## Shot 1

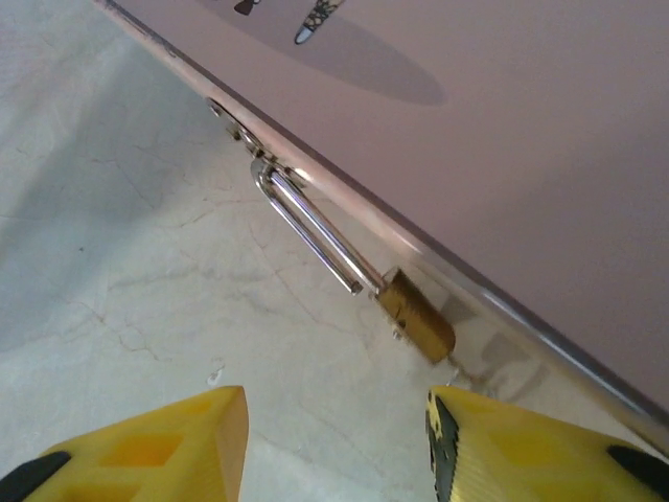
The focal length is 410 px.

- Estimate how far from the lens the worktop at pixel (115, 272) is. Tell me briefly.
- Close to 22.9 cm.
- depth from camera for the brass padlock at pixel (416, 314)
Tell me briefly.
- The depth is 11.6 cm.
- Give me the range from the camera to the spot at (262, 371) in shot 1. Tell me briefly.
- 16.8 cm, roughly.
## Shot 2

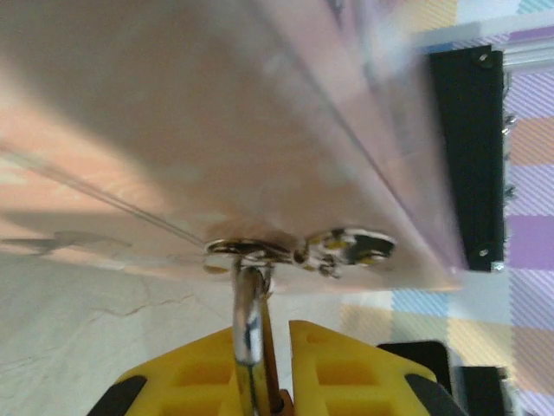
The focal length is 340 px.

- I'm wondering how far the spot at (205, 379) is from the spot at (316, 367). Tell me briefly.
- That's roughly 2.3 cm.
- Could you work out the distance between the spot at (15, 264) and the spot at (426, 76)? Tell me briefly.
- Straight line: 50.3 cm.
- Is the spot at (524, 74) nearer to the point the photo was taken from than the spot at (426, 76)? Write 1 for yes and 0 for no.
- 0
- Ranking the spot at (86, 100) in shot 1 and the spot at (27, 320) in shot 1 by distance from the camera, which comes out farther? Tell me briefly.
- That's the spot at (86, 100) in shot 1.
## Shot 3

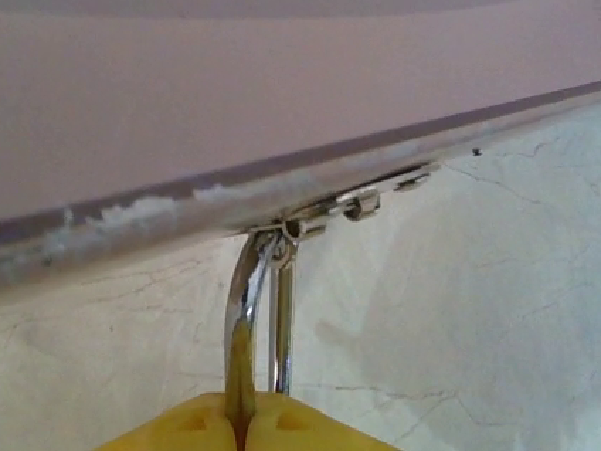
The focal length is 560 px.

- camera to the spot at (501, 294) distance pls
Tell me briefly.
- Estimated at 22.1 cm.
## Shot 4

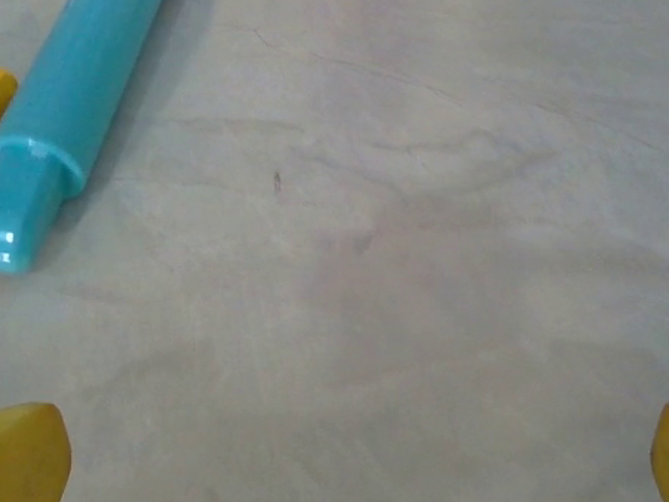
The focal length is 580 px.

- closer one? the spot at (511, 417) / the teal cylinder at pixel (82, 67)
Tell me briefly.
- Closer: the spot at (511, 417)
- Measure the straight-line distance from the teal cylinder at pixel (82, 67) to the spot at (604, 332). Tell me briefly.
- Estimated: 19.9 cm.
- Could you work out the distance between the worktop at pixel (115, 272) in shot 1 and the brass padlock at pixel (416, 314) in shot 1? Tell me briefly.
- Estimated: 18.4 cm.
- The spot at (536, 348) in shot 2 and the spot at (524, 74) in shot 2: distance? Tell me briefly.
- Straight line: 47.3 cm.
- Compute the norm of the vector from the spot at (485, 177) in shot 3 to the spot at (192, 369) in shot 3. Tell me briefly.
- ~14.7 cm
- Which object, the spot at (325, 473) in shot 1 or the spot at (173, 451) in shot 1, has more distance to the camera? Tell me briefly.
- That's the spot at (325, 473) in shot 1.
